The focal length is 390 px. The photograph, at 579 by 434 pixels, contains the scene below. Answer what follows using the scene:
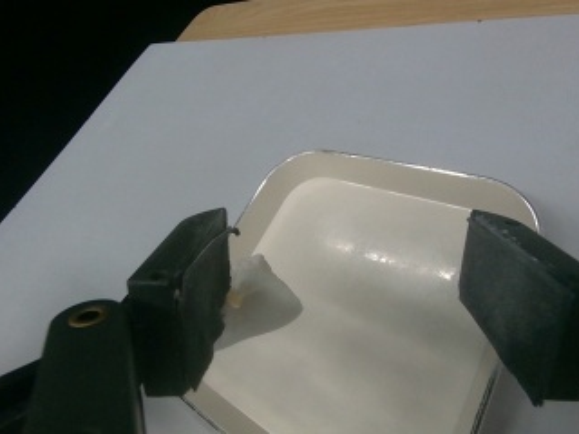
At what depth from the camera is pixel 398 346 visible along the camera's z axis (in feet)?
0.559

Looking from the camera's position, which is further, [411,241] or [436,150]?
[436,150]

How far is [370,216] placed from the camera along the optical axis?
0.213 meters

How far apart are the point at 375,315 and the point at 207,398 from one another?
0.298 feet

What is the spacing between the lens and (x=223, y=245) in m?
0.094

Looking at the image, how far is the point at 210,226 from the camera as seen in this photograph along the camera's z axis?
91mm

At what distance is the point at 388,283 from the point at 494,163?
0.272 feet

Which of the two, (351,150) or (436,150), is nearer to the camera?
(436,150)

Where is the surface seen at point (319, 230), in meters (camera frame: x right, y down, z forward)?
(0.017, 0.008, 0.224)

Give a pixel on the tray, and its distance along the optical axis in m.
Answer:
(393, 272), 0.190 m

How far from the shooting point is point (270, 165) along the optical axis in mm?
276

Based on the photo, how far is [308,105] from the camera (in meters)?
0.291

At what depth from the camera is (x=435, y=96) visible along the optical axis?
0.783 ft

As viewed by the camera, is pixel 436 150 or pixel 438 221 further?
pixel 436 150

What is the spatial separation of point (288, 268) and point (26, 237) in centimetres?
30.2

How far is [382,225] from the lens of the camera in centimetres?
20.6

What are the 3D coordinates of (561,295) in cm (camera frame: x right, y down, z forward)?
(4.6, 1.3, 6.4)

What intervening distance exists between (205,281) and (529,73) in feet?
0.733
